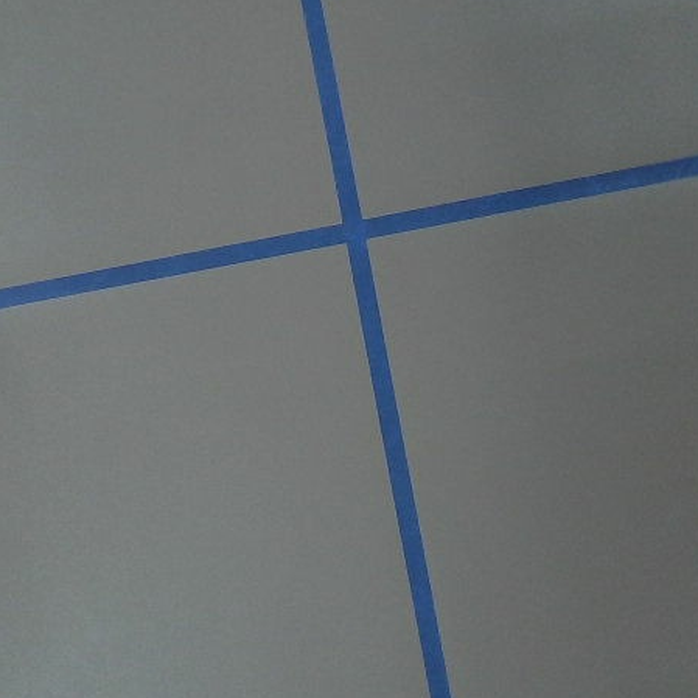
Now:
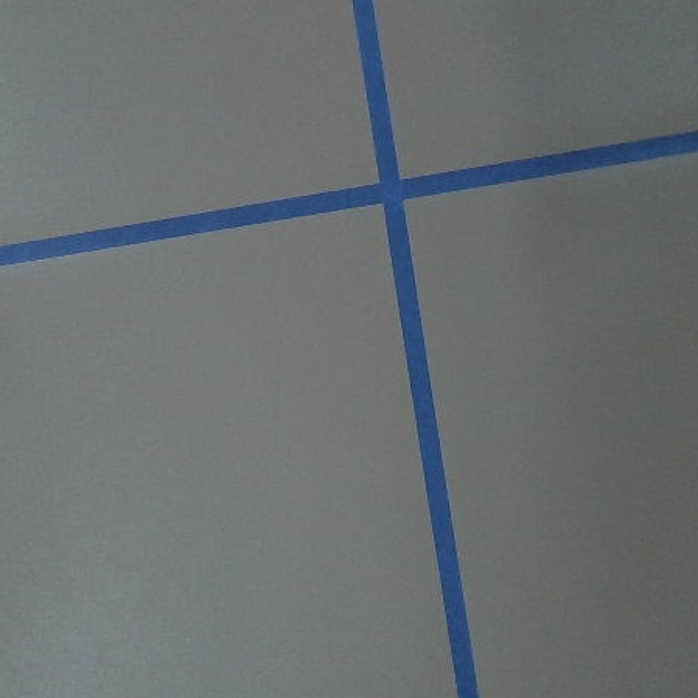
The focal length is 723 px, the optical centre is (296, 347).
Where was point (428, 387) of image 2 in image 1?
[396, 422]
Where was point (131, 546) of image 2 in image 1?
[110, 587]
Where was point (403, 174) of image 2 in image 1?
[365, 214]
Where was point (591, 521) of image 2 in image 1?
[560, 548]
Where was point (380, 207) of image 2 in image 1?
[343, 246]
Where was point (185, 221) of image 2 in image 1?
[154, 265]
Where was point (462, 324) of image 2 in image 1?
[428, 359]
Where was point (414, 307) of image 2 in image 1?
[380, 343]
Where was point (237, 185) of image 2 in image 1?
[203, 229]
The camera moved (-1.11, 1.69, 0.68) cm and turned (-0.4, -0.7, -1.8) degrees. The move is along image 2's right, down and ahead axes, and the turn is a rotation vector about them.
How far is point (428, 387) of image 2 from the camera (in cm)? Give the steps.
In image 1: (396, 422)
Lens distortion: small
With the camera's turn undone = (396, 422) rotated by (0.4, 0.7, 1.8) degrees = (403, 420)
Parallax in y = 420 − 387 = 33 px
Pixels from centre = 420 − 347 = 73 px
Depth = (focal length × move down − pixels from centre × move ahead) ÷ parallax = (723 × 1.69 − 73 × 0.68) ÷ 33 = (1221.87 − 49.64) ÷ 33 = 1172.23 ÷ 33 = 35.5 cm
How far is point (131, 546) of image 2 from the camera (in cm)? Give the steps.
In image 1: (110, 587)
Lens distortion: small
With the camera's turn undone = (110, 587) rotated by (0.4, 0.7, 1.8) degrees = (112, 575)
Parallax in y = 575 − 546 = 29 px
Pixels from centre = 575 − 347 = 228 px
Depth = (focal length × move down − pixels from centre × move ahead) ÷ parallax = (723 × 1.69 − 228 × 0.68) ÷ 29 = (1221.87 − 155.04) ÷ 29 = 1066.83 ÷ 29 = 36.8 cm
